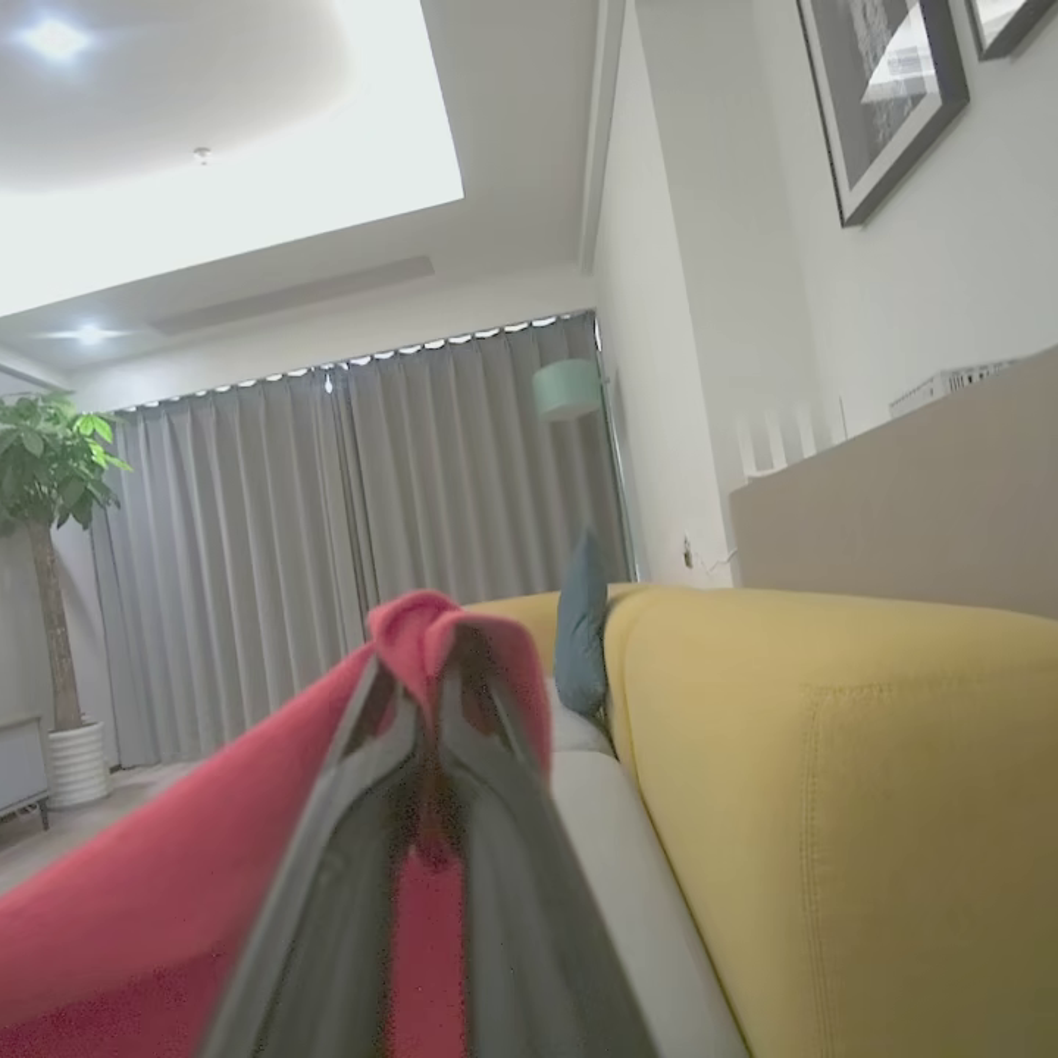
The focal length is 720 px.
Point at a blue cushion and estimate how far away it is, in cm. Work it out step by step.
Pixel: (582, 589)
Edges: (580, 542), (580, 713)
Span in the image = 713 - 542 = 171 px
True span: about 45.9 cm
Depth = focal length * true span / span in the image = 720 * 45.9 / 171 = 193.3 cm
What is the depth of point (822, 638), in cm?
62.1
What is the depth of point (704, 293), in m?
1.78
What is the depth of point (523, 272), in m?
3.77
